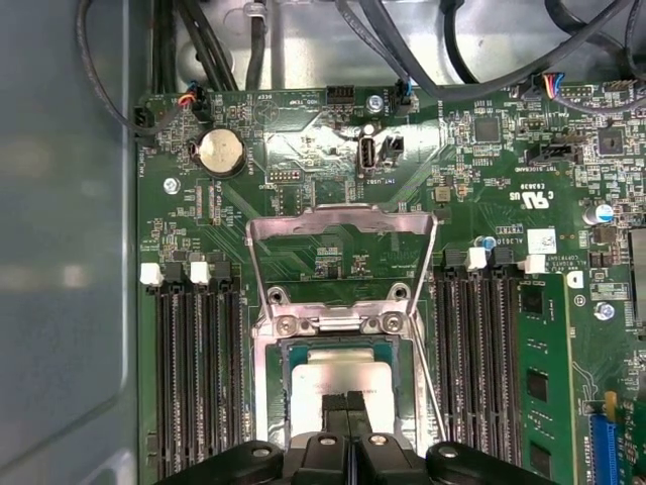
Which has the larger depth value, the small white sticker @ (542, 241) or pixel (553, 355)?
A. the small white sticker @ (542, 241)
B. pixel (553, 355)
A.
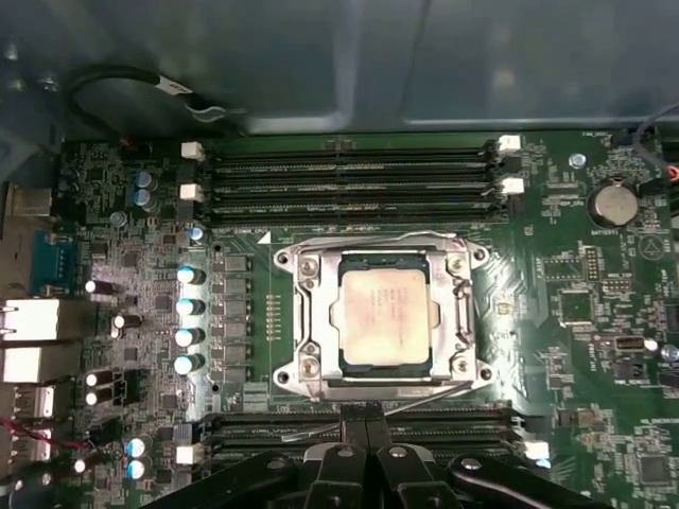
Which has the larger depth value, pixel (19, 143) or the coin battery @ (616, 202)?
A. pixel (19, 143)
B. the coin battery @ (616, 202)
B.
